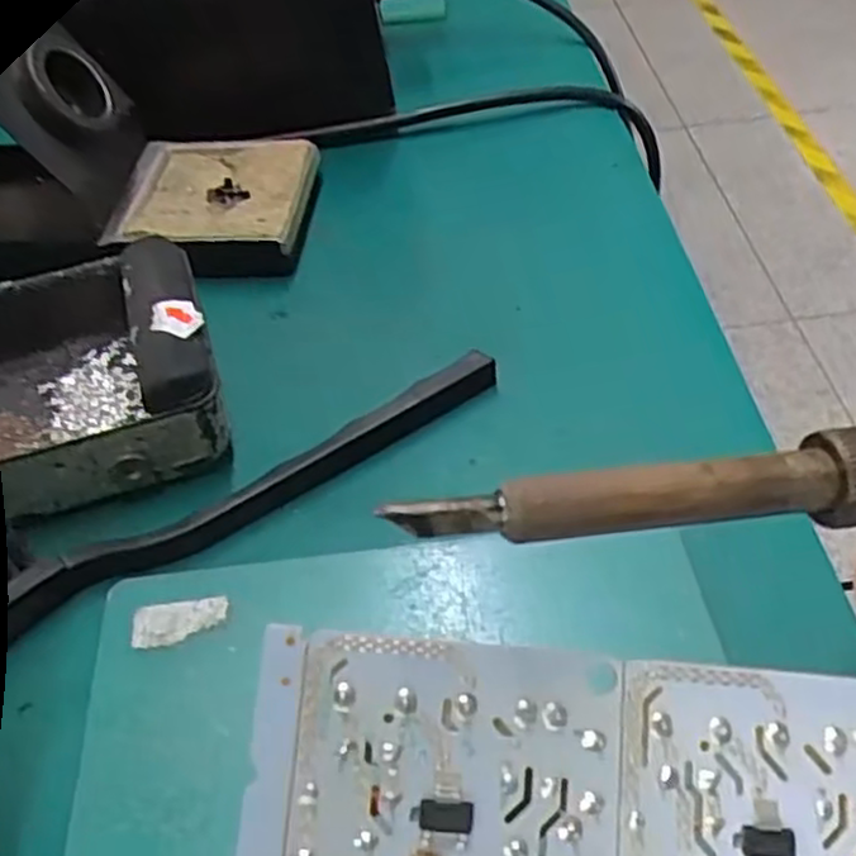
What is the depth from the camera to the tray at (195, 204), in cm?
33.8
